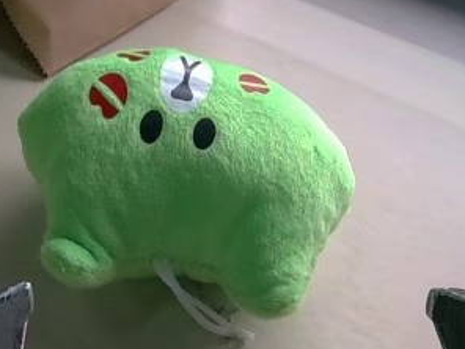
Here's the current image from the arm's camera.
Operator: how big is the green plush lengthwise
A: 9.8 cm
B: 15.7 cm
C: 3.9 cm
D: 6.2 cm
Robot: A
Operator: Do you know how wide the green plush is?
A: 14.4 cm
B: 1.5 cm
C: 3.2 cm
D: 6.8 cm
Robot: D
